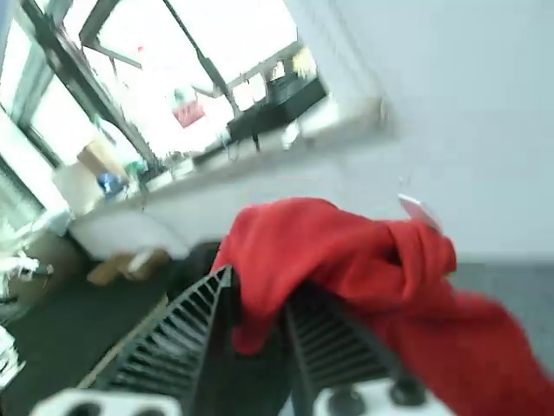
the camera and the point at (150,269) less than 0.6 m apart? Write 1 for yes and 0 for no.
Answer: 0
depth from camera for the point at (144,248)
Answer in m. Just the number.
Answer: 1.340
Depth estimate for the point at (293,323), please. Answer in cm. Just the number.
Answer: 10.1
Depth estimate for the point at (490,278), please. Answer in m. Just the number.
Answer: 0.494
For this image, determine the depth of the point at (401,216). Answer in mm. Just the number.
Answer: 588
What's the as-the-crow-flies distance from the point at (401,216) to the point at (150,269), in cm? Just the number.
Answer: 100.0
